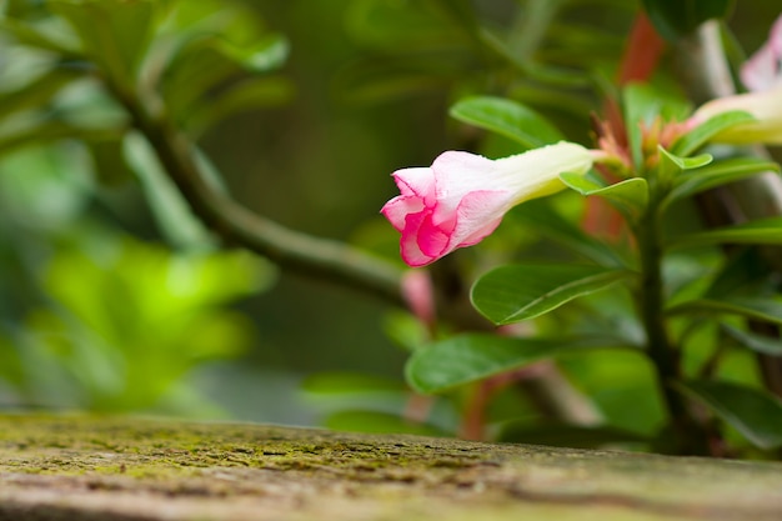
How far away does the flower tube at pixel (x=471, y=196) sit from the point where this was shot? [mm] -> 327 millimetres
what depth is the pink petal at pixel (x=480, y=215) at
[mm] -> 329 millimetres
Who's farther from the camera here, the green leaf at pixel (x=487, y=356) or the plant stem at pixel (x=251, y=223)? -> The plant stem
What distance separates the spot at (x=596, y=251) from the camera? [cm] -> 40.0 centimetres
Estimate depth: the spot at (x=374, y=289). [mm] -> 511 millimetres
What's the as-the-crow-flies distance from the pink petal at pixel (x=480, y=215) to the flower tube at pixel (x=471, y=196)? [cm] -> 0.5 centimetres
